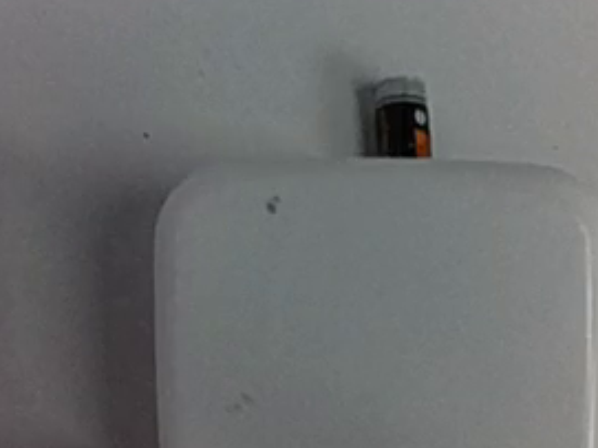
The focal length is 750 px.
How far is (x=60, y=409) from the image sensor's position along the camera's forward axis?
0.403 feet

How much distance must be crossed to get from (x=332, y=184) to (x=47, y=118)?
7.1cm

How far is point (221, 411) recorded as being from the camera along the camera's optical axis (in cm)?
8.3

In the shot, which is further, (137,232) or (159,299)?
(137,232)

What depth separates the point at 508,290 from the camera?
8.2 centimetres

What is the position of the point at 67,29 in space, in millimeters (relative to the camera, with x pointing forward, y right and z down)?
(136, -45, -36)

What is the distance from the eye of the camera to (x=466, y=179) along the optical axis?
84 millimetres

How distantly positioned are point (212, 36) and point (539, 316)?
8.6 centimetres

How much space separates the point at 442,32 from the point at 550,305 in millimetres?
81

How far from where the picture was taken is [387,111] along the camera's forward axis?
0.134 m

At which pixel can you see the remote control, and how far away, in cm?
(382, 402), 8.2 cm

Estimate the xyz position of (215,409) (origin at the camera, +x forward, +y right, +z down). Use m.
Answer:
(0.083, -0.010, 0.021)

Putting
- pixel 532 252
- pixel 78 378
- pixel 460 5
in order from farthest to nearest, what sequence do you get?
pixel 460 5 > pixel 78 378 > pixel 532 252

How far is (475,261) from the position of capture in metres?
0.082

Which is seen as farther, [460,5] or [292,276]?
[460,5]

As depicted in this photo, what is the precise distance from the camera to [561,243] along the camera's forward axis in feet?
0.268

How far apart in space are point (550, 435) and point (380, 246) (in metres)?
0.029

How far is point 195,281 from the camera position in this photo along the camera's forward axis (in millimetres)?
84
